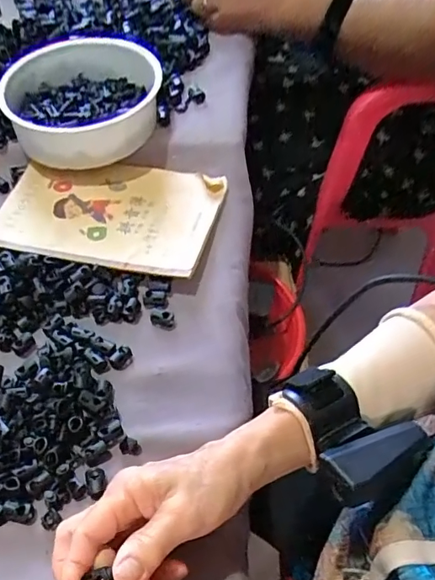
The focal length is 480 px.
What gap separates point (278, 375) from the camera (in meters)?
0.64

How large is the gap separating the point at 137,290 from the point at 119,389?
10.8 centimetres

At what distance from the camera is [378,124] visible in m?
0.80

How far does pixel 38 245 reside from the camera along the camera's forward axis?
472mm

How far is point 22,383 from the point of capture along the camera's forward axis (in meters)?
0.36

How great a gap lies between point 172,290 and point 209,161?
0.18 metres

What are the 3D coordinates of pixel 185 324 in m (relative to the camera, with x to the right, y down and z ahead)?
(-0.030, 0.036, 0.427)

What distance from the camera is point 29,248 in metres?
0.47

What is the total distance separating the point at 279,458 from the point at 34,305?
0.26 m

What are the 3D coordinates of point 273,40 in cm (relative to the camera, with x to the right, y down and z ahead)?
(5.8, -29.1, 79.0)

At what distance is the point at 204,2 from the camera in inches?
29.23

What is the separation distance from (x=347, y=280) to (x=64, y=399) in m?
1.01

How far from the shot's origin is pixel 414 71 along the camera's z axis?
738 mm

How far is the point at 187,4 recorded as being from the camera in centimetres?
75.9

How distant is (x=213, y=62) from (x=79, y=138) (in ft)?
0.81

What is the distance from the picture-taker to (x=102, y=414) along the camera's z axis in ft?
1.14

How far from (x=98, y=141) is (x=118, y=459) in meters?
0.32

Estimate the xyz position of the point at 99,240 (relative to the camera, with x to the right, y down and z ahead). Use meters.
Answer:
(-0.115, -0.037, 0.481)
